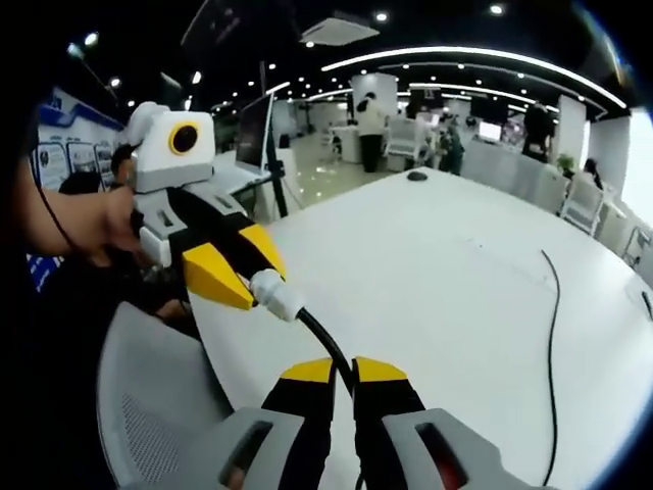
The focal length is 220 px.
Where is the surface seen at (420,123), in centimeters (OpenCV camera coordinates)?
(106.1, -164.7, 222.0)

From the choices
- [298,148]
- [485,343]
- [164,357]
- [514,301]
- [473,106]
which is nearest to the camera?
[164,357]

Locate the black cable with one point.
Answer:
(330, 344)

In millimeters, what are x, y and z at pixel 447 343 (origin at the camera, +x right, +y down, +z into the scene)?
(167, 136, 276)

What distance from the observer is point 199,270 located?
100 millimetres

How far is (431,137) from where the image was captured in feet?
8.551

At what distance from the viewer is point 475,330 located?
283 mm

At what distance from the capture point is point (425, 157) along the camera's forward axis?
2610mm

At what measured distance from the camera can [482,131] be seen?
2.291 m

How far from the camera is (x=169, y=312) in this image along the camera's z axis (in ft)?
1.674

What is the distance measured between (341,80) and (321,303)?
6.265 metres

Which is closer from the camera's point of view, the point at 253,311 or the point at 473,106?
the point at 253,311

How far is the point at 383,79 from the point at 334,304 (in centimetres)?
597.4

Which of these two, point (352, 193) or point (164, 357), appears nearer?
point (164, 357)

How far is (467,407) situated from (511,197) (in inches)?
37.42

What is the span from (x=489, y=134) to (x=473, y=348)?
3.422m

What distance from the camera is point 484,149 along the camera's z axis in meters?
0.804

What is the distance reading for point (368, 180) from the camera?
124.41 inches
